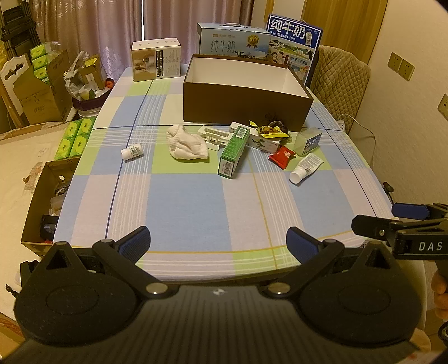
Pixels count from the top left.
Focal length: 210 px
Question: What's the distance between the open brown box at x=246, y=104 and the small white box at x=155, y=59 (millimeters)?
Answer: Approximately 403 mm

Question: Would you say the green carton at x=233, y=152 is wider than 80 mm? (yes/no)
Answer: No

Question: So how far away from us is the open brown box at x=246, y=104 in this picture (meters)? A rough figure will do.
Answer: Approximately 0.51 m

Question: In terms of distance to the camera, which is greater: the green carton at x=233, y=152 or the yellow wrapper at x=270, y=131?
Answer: The yellow wrapper

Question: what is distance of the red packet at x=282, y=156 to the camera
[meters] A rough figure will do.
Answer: Approximately 0.48 m

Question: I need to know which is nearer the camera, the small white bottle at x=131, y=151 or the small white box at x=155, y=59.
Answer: The small white bottle

